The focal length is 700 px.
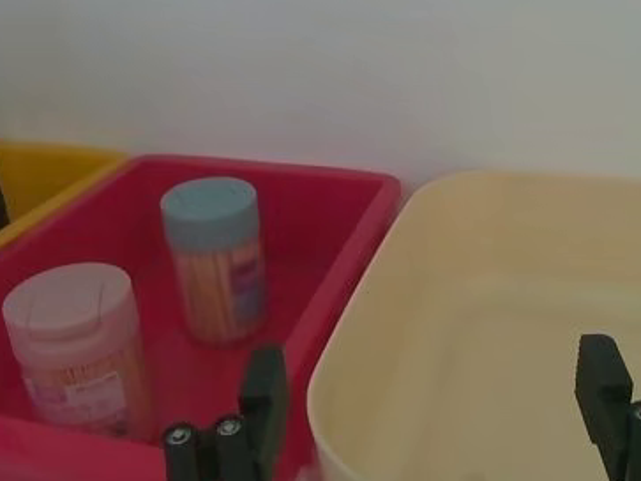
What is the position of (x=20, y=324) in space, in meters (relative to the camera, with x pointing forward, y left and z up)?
(0.276, 0.112, -0.031)

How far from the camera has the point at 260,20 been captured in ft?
1.326

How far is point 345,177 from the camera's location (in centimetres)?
40.3

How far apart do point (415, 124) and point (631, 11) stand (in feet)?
0.436

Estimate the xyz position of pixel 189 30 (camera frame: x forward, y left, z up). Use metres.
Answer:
(0.422, 0.077, 0.126)

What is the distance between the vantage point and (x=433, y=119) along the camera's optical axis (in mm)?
397

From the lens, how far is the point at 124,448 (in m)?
0.234

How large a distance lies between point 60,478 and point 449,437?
162mm

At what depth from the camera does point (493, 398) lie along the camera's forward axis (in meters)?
0.329

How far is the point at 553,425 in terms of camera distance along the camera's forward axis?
1.013ft

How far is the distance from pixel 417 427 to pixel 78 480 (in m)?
0.150

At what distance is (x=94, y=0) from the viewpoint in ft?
1.420

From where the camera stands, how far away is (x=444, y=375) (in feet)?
1.137

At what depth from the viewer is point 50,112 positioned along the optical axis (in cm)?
48.1

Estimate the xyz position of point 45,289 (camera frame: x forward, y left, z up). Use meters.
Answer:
(0.295, 0.110, -0.019)

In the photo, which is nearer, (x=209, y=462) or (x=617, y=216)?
(x=209, y=462)

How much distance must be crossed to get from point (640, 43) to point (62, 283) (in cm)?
29.5

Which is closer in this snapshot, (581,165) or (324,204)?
(581,165)

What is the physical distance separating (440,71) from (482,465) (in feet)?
0.689

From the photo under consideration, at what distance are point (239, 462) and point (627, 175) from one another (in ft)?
0.992

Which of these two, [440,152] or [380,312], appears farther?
[440,152]

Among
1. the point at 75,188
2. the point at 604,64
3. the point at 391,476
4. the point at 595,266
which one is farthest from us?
the point at 75,188

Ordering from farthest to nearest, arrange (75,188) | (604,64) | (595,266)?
(75,188), (595,266), (604,64)
